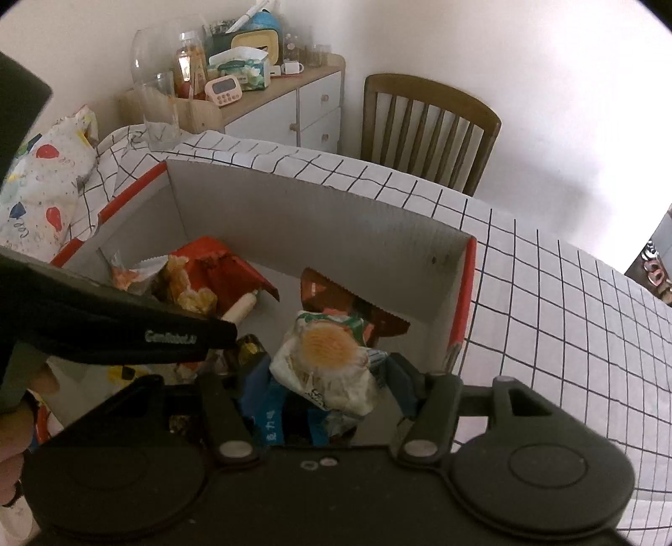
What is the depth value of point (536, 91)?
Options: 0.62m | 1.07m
0.62m

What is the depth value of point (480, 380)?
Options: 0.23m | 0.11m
0.23m

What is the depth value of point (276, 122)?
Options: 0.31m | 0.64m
0.64m

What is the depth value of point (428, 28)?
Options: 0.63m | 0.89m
0.63m

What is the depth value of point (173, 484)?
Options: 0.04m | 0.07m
0.04m

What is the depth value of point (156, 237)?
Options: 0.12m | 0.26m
0.26m

